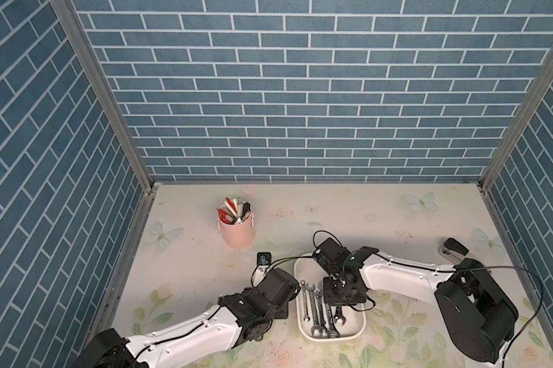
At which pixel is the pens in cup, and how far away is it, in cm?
(235, 210), 103.2 cm
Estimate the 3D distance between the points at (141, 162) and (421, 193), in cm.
94.3
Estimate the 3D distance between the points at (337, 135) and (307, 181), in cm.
22.8
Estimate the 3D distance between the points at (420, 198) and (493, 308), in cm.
69.7
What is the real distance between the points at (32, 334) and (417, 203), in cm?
107.9
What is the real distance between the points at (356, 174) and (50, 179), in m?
0.872
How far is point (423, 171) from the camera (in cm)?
124.0
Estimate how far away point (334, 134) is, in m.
1.110
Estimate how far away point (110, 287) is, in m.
1.034
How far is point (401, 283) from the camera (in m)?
0.607
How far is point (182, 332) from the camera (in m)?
0.519
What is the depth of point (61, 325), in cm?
82.3
